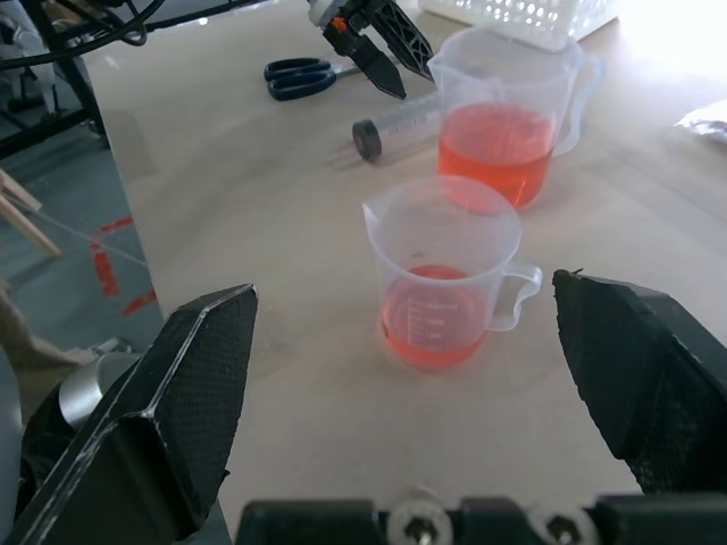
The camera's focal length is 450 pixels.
Need depth of the surface at (532, 149) from the camera. Answer in a sentence.

The camera is 29.8 centimeters from the surface at (532, 149).

The surface at (459, 97) farther than the surface at (393, 305) by? Tell me briefly.

Roughly 5.5 centimeters.

What's the camera depth reading for the surface at (233, 168)? Answer in a sentence.

That's 40.1 centimeters.

Camera distance of the surface at (187, 501)? Tell me briefly.

Approximately 6.5 centimeters.

what's the real distance the surface at (187, 501) to the surface at (332, 359)
Tell me briefly.

roughly 20.3 centimeters

Does the surface at (332, 359) fall at a range of less than 20 centimeters from the camera?

no

The surface at (140, 160): more than 20 centimeters from the lens or not?

yes

